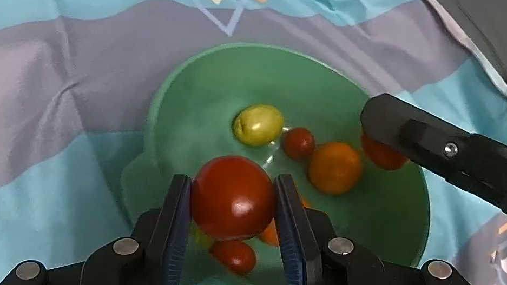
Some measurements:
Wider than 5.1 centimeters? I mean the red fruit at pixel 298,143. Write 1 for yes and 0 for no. 0
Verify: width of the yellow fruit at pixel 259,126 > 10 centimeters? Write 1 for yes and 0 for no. 0
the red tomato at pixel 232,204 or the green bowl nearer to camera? For the red tomato at pixel 232,204 versus the green bowl, closer to the camera is the red tomato.
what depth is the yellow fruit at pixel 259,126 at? The depth at the yellow fruit at pixel 259,126 is 27.4 centimeters.
